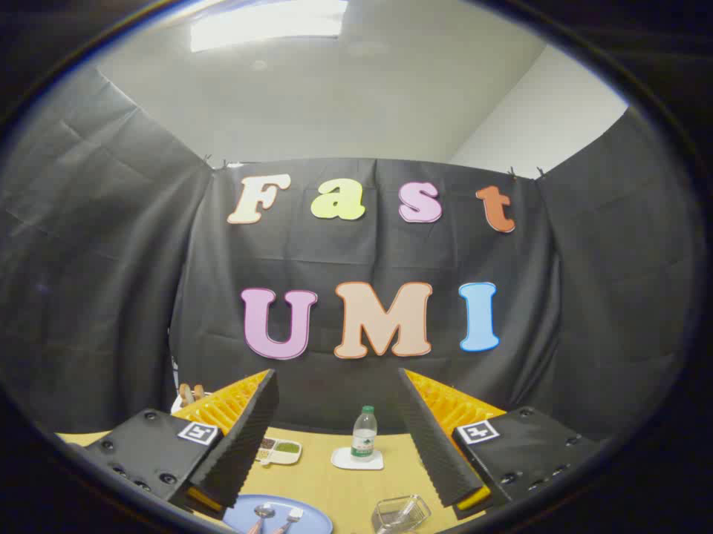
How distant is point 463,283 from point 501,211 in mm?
484

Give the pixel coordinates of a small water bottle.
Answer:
[364,434]

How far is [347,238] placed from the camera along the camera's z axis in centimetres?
95.6

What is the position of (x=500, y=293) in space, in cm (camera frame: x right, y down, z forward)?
(56.5, 11.1, 82.9)

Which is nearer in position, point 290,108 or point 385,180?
point 385,180

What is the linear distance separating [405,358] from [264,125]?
2709mm

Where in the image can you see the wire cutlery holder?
(402,514)

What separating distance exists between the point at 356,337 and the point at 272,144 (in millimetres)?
2578

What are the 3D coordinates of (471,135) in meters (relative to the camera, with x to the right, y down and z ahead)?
(1.361, -1.774, 2.199)

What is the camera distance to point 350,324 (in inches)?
32.39

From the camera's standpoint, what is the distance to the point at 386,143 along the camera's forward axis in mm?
2417

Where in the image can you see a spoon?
(263,512)

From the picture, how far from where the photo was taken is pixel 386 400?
72.0 centimetres

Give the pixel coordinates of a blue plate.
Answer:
[309, 512]

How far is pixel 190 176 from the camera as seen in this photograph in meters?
1.02

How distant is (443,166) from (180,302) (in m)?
1.50

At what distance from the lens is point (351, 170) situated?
110.0 cm

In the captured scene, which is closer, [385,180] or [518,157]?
[385,180]

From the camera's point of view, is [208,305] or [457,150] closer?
[208,305]

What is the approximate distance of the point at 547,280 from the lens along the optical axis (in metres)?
0.80

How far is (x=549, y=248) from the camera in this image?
2.785 feet
